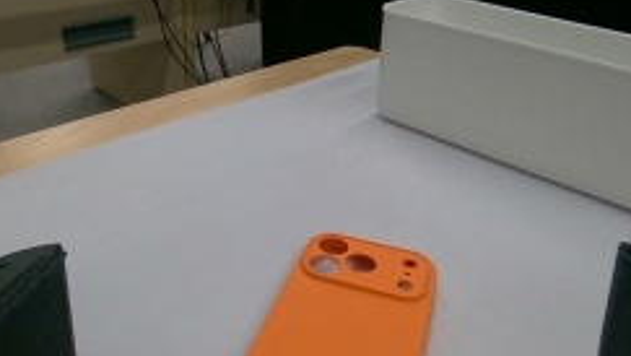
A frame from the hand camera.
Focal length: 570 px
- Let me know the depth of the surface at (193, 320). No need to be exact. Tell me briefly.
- Looks like 11 in.
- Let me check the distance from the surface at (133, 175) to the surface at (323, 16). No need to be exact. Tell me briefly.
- Approximately 45 in.
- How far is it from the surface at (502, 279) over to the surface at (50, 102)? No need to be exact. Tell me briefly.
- About 78 in, straight-line.
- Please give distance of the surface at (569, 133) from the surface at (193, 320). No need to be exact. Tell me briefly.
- 12 in
